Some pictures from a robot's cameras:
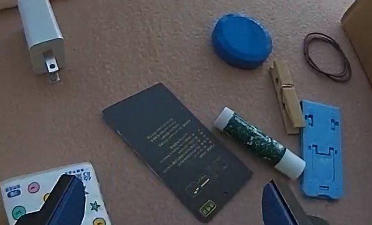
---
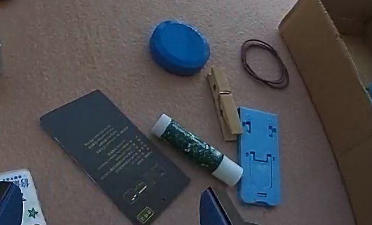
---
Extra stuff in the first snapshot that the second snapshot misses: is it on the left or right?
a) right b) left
b

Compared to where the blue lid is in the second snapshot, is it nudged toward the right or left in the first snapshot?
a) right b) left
a

